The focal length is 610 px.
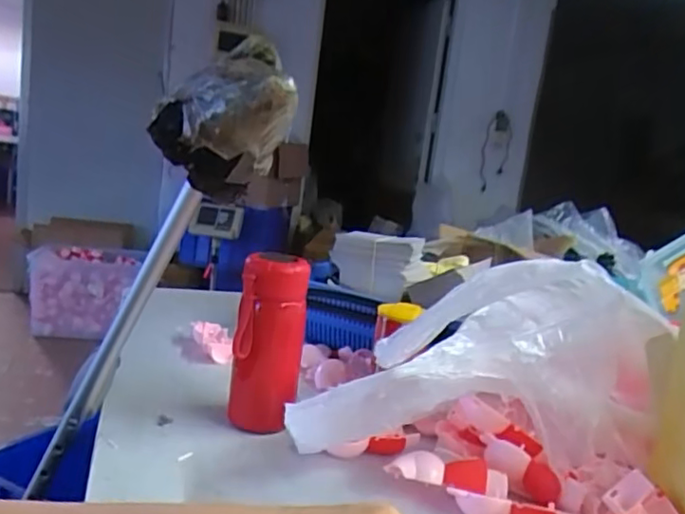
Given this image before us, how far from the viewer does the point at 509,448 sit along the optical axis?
56.1cm

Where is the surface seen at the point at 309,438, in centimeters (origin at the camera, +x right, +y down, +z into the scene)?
(-2.8, 15.7, 52.2)

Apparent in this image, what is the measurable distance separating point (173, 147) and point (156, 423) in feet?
0.988

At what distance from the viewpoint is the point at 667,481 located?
1.667ft

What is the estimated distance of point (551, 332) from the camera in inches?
19.44

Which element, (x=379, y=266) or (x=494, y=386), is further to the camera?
(x=379, y=266)

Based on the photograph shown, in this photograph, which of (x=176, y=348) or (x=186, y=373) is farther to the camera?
(x=176, y=348)

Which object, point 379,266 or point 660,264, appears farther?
point 660,264

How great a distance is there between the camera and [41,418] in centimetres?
220.2

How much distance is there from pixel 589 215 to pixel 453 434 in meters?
0.794

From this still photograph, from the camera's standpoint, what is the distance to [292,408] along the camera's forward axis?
519 millimetres

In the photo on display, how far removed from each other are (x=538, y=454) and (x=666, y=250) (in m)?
0.701

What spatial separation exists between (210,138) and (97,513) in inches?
10.39

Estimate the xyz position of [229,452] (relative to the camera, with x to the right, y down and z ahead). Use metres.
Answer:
(-0.110, 0.191, 0.590)

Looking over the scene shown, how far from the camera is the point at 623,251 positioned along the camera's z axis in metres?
1.248

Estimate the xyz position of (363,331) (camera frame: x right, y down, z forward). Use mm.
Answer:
(30, 105, 853)

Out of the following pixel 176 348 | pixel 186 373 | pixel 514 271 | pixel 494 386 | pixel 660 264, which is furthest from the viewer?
pixel 660 264

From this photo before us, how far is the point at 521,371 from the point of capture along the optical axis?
19.04 inches

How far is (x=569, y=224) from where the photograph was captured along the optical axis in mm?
1224

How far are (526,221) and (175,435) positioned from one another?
808 mm

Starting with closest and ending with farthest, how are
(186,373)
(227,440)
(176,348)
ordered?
(227,440), (186,373), (176,348)

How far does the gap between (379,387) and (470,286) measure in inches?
5.51

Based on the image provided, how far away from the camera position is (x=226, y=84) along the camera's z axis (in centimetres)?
45.6
